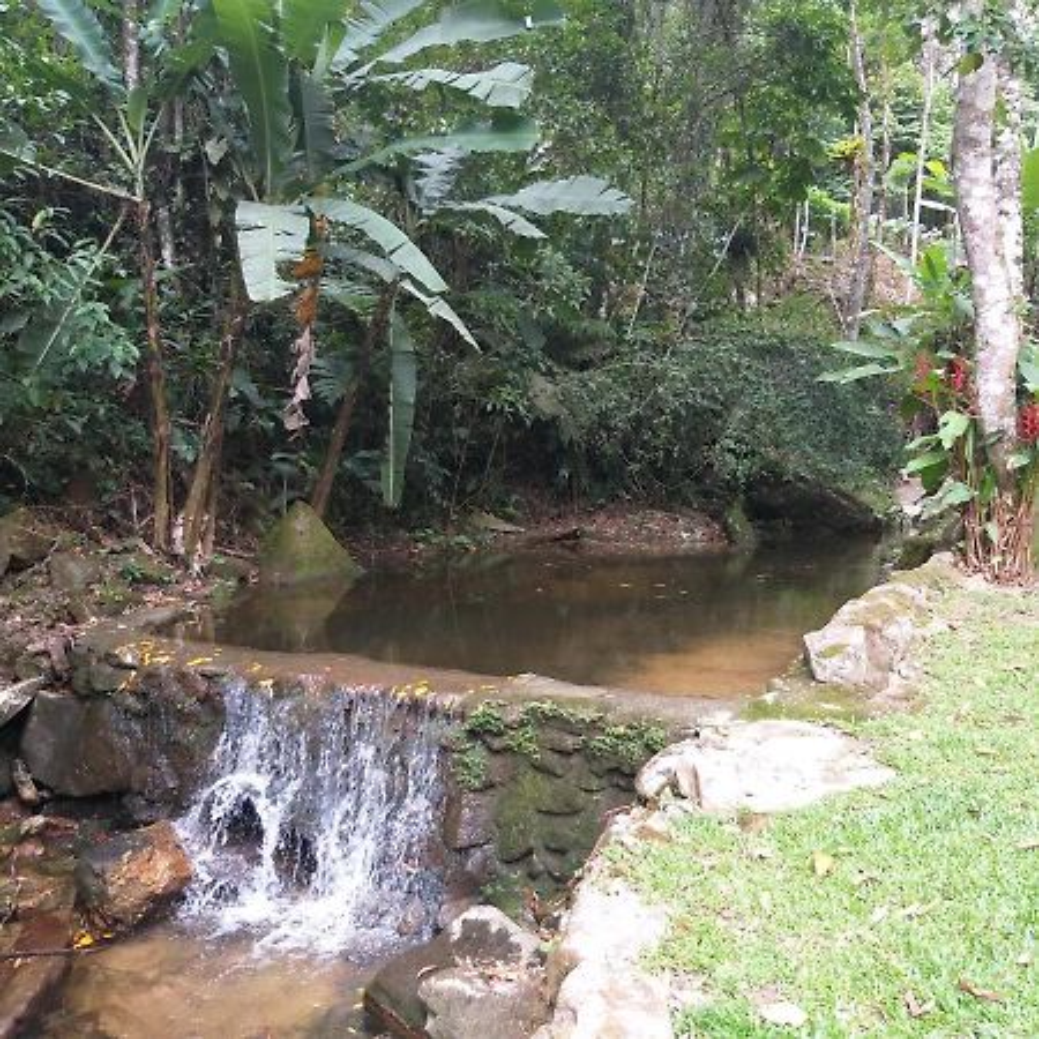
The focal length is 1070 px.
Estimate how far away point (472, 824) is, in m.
5.621
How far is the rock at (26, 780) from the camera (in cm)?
687.5
